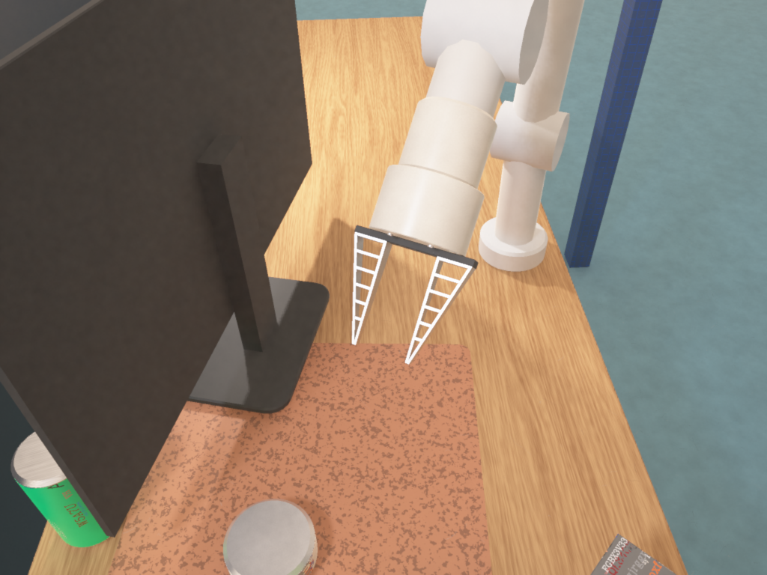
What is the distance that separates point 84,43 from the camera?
1.402ft

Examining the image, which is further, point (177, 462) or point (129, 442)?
point (177, 462)

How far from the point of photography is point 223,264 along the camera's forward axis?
691mm

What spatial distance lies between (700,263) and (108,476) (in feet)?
7.305

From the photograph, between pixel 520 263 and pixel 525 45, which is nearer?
pixel 525 45

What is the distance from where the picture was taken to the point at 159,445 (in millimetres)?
606

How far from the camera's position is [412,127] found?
49.2 centimetres

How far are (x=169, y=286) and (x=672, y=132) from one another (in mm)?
2910

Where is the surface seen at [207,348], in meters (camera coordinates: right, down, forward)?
(-0.192, 0.066, 0.684)

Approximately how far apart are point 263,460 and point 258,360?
0.446 feet

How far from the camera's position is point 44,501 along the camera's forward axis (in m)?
0.550

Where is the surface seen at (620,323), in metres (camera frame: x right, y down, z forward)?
(0.773, 0.116, 2.055)

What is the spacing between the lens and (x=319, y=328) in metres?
0.827

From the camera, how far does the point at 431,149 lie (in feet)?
1.552

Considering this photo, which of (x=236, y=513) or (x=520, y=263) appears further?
(x=520, y=263)

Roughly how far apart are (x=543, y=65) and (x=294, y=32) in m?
0.327

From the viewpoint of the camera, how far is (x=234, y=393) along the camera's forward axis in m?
0.738

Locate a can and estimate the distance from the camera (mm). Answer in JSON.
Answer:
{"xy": [271, 540], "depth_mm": 582}
